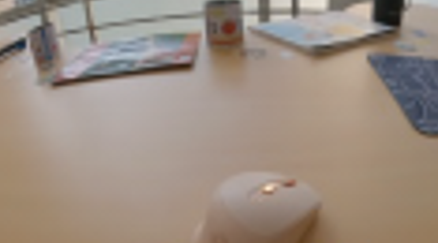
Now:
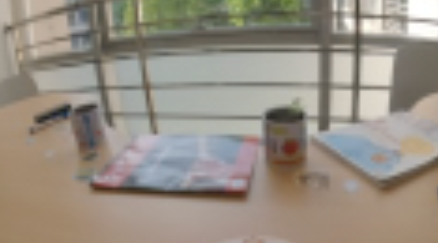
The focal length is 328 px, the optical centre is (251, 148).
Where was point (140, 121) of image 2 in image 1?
hidden
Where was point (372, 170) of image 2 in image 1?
[304, 42]
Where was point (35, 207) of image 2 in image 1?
[0, 112]
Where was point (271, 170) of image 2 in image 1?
[213, 49]
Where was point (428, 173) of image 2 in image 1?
[358, 48]
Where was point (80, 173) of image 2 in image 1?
[40, 80]
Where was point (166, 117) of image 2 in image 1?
hidden
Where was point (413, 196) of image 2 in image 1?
[345, 62]
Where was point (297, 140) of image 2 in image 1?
[234, 21]
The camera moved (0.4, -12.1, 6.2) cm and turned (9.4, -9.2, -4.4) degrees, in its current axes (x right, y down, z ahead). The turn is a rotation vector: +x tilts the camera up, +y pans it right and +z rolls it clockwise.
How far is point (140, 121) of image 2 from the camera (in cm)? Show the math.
In image 1: hidden, so can't triangulate
Estimated depth ≈ 227.4 cm
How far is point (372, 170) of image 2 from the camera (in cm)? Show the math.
In image 1: (304, 42)
Lens distortion: too large to triangulate
Estimated depth ≈ 50.8 cm
